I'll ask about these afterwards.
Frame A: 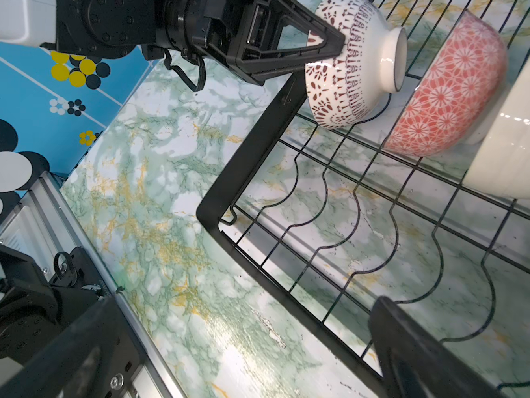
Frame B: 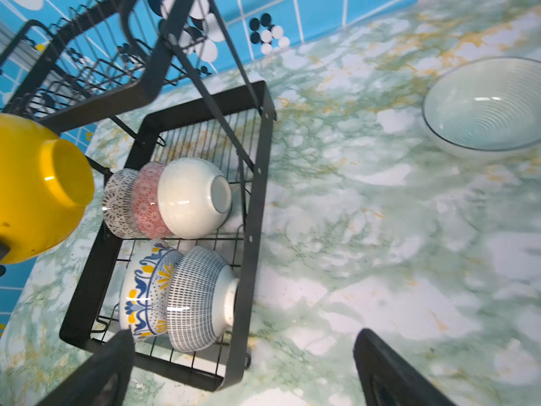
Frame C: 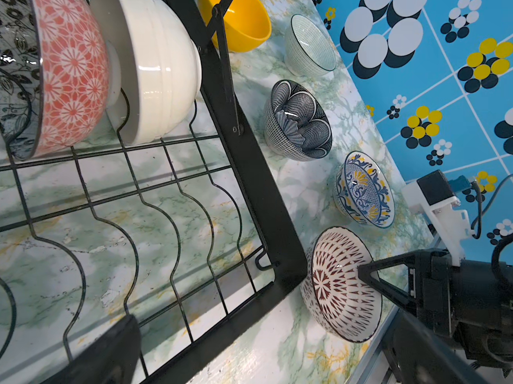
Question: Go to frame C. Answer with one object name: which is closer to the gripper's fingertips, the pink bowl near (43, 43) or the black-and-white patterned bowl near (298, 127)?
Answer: The pink bowl.

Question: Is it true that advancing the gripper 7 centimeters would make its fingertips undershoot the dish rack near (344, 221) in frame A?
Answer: Yes.

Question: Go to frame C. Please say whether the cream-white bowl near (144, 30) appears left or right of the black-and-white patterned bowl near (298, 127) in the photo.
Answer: Left.

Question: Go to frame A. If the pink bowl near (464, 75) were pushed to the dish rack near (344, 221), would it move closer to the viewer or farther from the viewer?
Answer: Farther.

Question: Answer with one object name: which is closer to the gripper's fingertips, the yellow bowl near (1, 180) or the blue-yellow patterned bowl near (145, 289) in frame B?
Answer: The yellow bowl.

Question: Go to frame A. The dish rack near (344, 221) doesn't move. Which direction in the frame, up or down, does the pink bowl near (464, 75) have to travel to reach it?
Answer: Down.

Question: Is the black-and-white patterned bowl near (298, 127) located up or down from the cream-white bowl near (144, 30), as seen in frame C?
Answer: Down.

